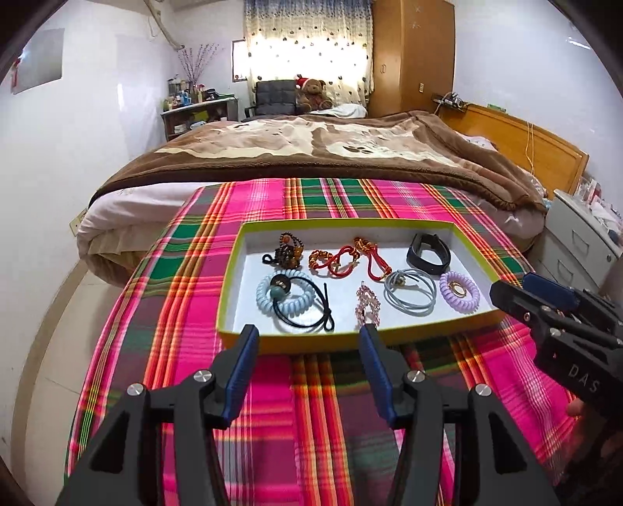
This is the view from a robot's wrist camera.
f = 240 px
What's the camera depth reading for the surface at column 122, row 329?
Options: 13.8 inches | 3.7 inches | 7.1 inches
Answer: 7.1 inches
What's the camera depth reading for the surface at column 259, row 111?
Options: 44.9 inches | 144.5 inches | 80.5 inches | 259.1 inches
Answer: 80.5 inches
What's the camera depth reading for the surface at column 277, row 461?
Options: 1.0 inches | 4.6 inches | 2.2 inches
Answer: 4.6 inches
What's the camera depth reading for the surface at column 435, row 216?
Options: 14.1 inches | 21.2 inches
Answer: 14.1 inches
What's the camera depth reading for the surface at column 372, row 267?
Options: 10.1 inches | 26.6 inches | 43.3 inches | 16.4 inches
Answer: 10.1 inches
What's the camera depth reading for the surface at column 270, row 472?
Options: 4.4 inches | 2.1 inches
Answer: 4.4 inches
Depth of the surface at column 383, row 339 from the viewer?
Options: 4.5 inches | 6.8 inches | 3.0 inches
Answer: 6.8 inches
